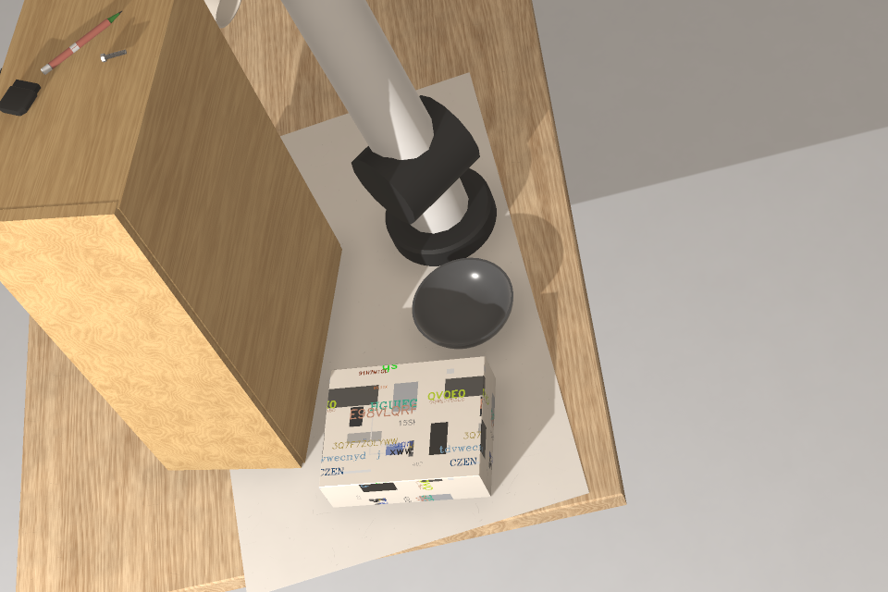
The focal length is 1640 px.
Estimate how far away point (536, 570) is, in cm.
255.9
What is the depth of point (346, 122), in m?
2.248
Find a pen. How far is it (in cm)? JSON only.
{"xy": [79, 43], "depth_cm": 166.9}
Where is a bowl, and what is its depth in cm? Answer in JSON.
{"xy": [462, 303], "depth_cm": 203.0}
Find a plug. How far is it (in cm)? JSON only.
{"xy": [19, 97], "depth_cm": 164.3}
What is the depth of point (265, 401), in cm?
185.9
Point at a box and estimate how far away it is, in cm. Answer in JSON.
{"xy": [409, 433], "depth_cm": 188.9}
